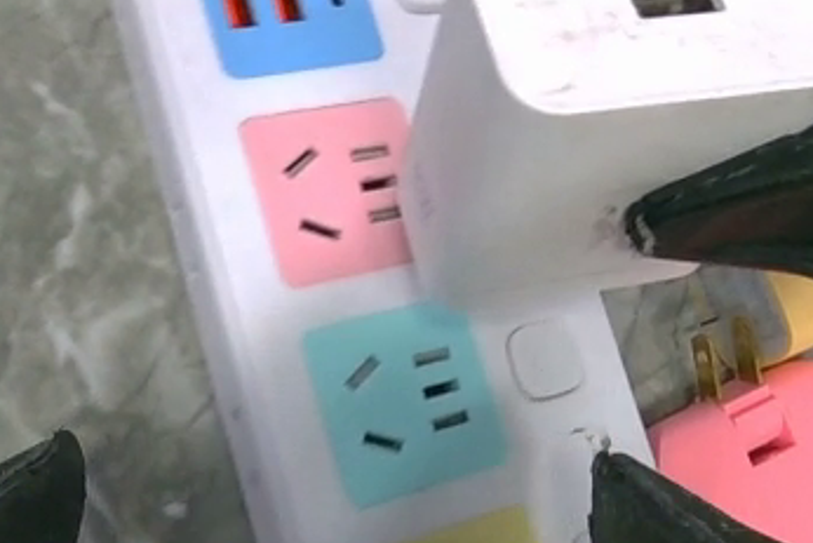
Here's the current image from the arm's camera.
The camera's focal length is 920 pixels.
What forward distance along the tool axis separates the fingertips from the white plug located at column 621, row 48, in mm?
20 mm.

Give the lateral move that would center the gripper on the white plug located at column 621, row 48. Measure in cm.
3.6 cm right.

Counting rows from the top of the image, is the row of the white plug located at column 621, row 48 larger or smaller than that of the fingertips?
Smaller.

